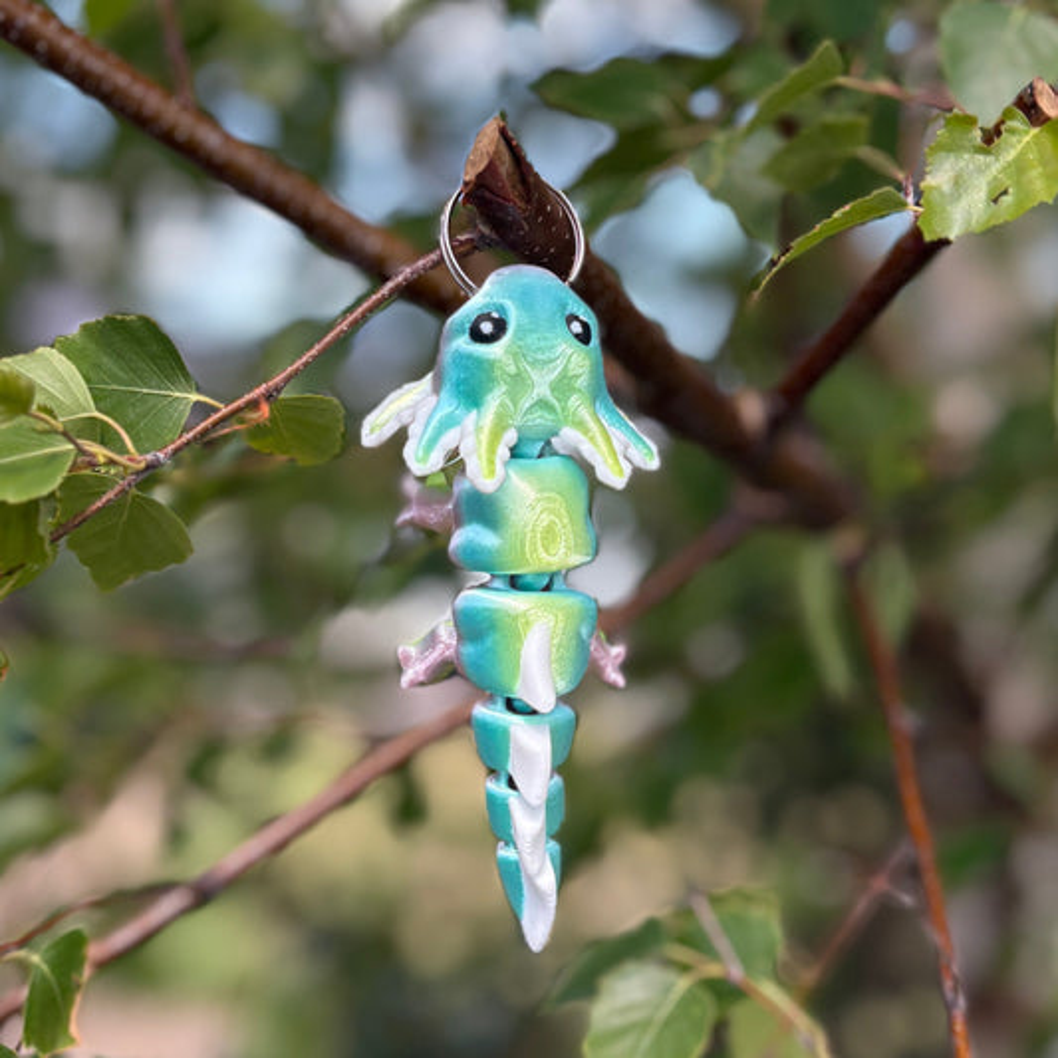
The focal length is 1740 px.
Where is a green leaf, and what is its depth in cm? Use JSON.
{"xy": [632, 90], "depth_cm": 40.4}
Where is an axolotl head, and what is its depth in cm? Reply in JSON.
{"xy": [515, 388], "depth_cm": 29.1}
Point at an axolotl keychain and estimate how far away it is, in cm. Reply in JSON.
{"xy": [517, 538], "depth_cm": 29.0}
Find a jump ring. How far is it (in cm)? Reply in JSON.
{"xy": [459, 266], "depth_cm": 32.0}
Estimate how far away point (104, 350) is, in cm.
30.4
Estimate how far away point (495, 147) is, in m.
0.28
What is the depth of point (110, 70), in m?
0.34
